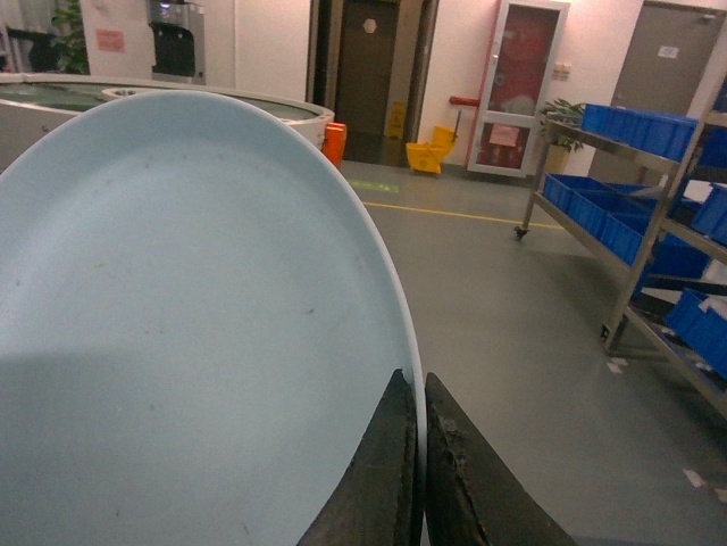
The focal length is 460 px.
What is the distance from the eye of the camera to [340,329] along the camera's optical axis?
0.377 feet

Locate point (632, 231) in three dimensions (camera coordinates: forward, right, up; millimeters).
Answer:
(2093, 1218, 240)

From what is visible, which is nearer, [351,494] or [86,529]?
[351,494]

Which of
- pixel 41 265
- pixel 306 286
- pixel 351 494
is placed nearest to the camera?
pixel 351 494

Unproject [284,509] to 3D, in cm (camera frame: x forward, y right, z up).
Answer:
(10.8, -2.0, -5.4)

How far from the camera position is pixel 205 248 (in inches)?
5.38

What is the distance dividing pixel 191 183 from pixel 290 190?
0.121ft

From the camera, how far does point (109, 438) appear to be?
130mm

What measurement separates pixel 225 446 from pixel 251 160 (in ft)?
0.259

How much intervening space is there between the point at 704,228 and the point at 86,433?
2014mm

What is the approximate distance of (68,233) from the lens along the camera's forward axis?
150mm

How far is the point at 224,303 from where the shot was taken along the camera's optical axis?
0.428 feet

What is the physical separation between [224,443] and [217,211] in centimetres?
6.6

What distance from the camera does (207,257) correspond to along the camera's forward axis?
13.6cm

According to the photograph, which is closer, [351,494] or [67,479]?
[351,494]

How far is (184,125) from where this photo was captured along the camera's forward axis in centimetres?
13.6

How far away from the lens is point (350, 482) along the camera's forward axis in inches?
2.66

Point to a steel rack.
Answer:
(670, 228)
